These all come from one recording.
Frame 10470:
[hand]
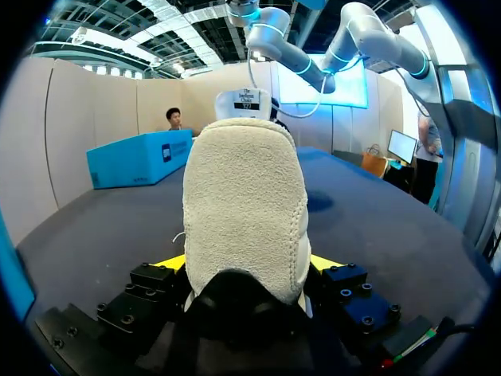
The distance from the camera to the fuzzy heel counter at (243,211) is 0.07 meters.
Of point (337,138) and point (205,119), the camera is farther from point (205,119).
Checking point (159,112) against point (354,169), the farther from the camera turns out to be point (159,112).
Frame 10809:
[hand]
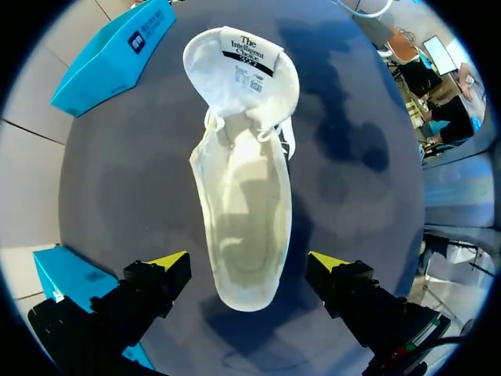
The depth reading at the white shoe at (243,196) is 0.21 meters.
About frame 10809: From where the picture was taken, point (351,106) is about 0.23 meters away.
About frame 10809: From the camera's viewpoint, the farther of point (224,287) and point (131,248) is point (131,248).
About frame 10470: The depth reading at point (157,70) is 3.91 meters.
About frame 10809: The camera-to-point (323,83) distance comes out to 0.23 meters.
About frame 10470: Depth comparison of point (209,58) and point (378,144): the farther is point (209,58).
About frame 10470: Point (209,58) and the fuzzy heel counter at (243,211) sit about 5.65 meters from each other.
